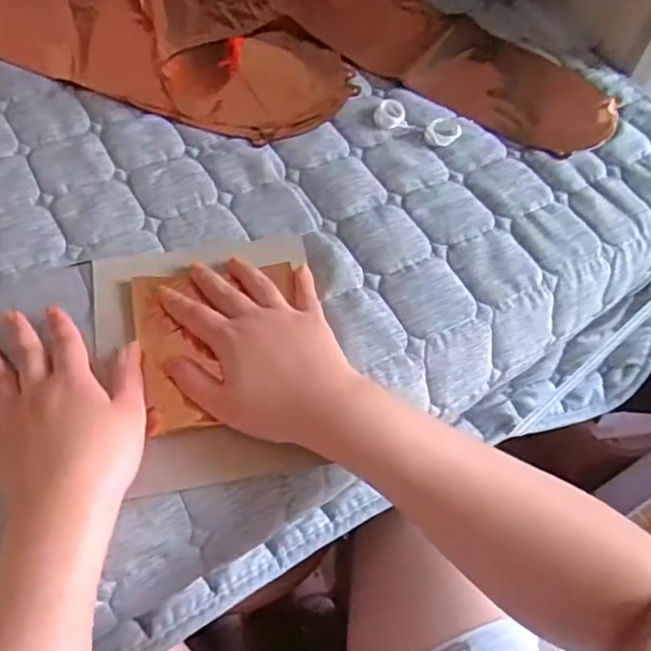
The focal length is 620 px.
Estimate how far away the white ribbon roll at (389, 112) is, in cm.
58.2
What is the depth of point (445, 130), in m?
0.56
